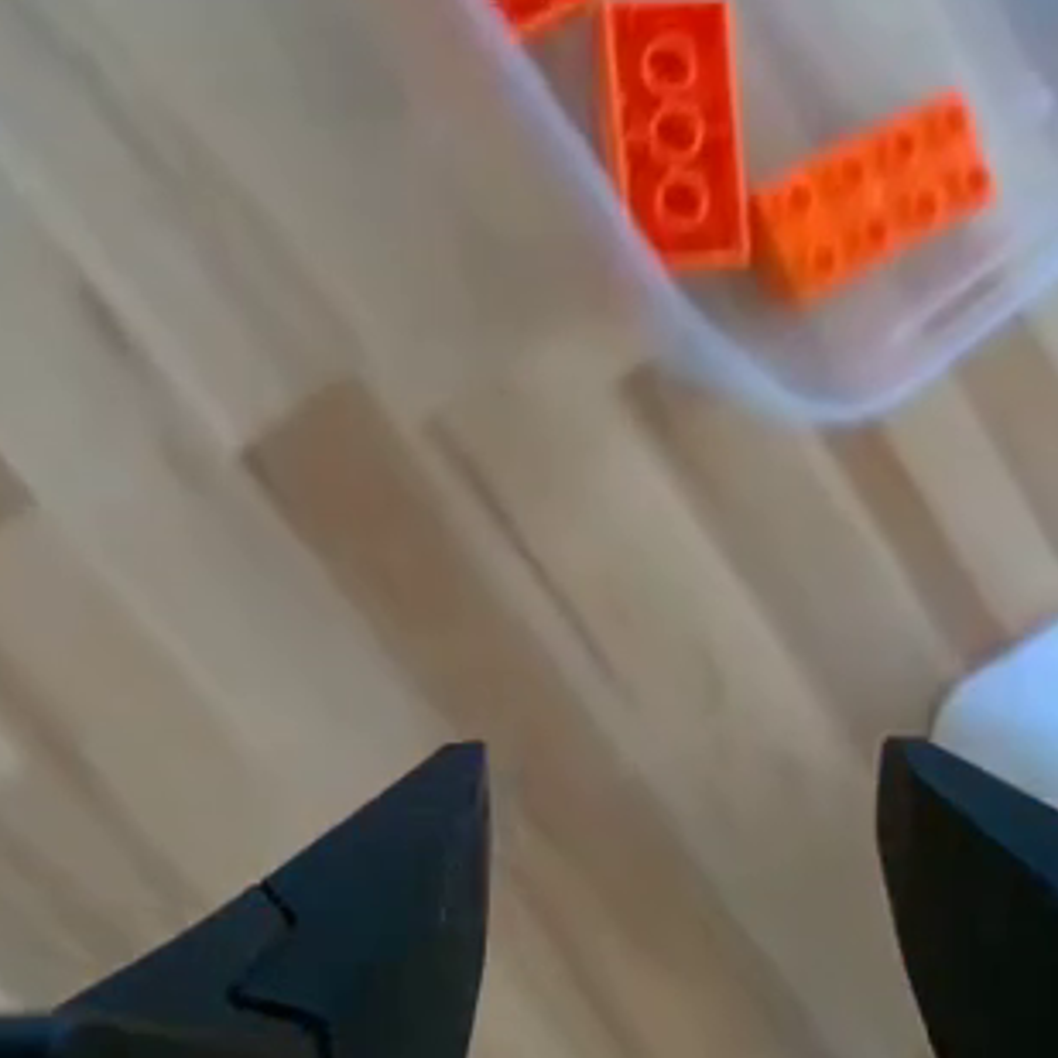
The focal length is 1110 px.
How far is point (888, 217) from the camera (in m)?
0.296
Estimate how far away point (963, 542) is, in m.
0.341
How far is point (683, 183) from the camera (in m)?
0.281
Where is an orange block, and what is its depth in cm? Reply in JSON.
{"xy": [665, 32], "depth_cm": 27.5}
